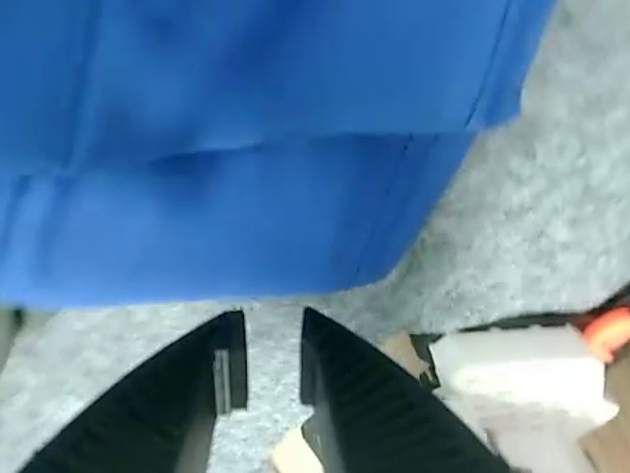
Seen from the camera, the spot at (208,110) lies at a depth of 0.12 m.
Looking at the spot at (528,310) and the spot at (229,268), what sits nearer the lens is the spot at (229,268).
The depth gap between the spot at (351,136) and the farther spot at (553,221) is 0.05 m.
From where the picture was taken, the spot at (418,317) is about 0.21 m away.
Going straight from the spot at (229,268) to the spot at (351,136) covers 0.04 m.
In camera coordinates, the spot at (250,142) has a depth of 0.13 m.
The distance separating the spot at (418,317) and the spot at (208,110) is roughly 0.11 m.
